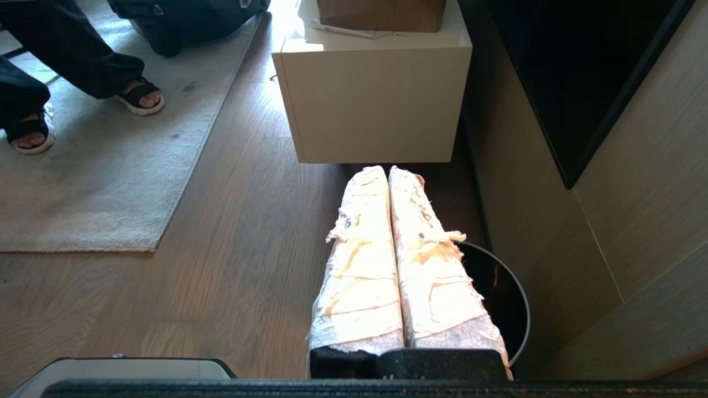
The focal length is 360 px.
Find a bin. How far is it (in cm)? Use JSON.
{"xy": [500, 287], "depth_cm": 52.6}
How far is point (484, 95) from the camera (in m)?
0.861
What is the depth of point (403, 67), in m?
0.702
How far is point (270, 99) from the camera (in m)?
1.305
